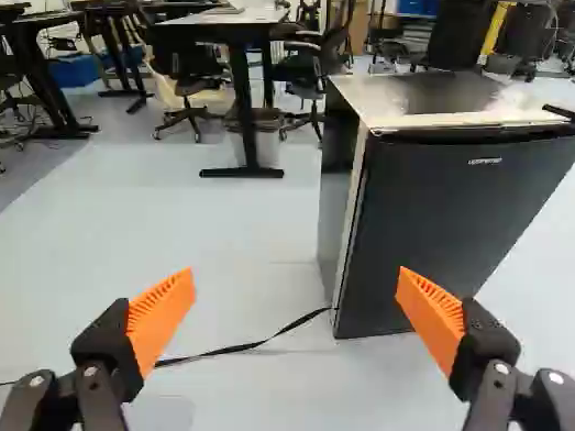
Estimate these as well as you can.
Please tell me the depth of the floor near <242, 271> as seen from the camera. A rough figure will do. It's roughly 119 cm from the lens.
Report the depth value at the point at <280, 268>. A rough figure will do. Looks like 119 cm.
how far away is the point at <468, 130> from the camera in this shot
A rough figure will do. It's 48 cm away.
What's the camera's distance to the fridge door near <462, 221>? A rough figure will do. 60 cm.
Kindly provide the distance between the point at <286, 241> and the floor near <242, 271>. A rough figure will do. Just about 27 cm.
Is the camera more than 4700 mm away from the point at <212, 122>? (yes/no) No
